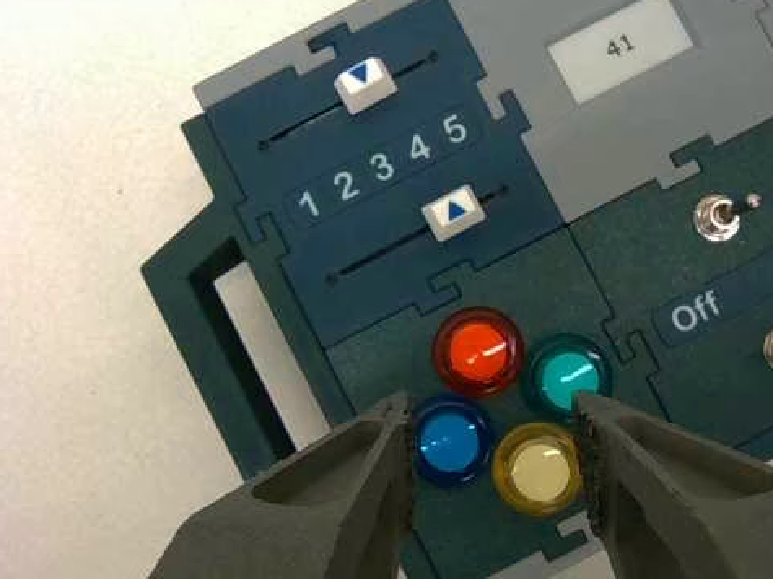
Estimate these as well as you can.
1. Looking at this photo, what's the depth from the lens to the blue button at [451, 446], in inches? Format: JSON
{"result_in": 9.7}
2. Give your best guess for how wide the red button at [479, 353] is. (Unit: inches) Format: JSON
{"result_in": 1.3}
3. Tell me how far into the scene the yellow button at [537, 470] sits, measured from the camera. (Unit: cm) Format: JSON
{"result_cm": 24.7}
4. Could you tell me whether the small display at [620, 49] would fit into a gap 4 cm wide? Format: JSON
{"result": true}
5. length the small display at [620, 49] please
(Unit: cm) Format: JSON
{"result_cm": 5.0}
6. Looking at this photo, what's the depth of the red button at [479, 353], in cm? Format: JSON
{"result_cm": 24.8}
